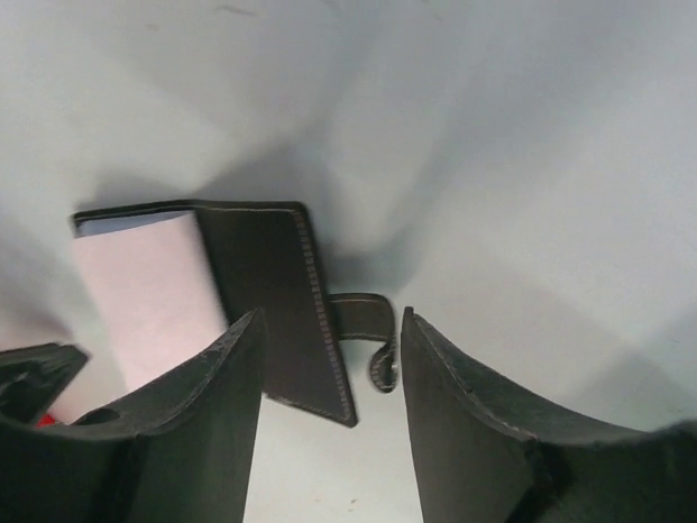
left or right for the credit cards
Answer: My answer: left.
How much reach is still needed along the approach axis to get level with the credit cards? Roughly is fine.
Answer: 6 centimeters ahead.
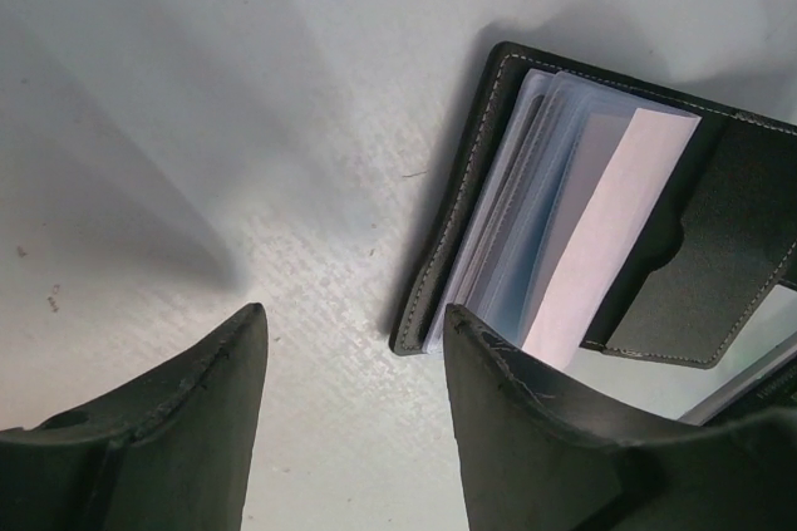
left or right for the card holder at pixel column 761, row 230
Answer: My answer: right.
How much reach is still needed along the approach axis to get level with the card holder at pixel column 761, row 230? Roughly is fine.
Answer: 5 centimeters ahead.
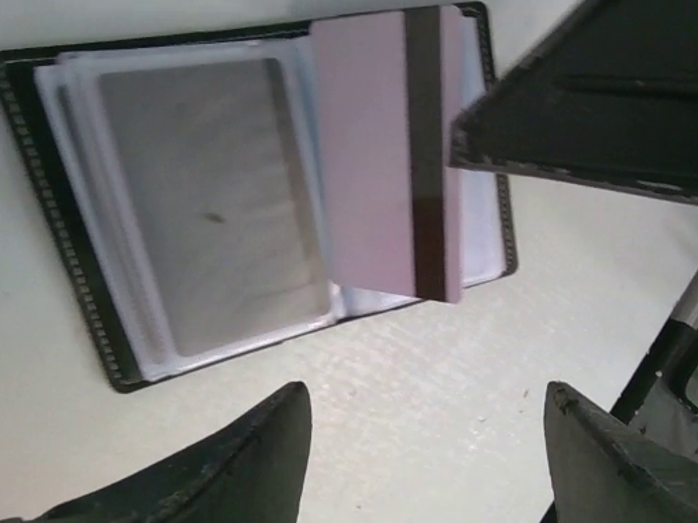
left or right for the credit cards
Answer: My answer: left.
How much reach is still needed along the approach axis to get level with the credit cards? Roughly is fine.
Answer: 8 centimeters ahead.
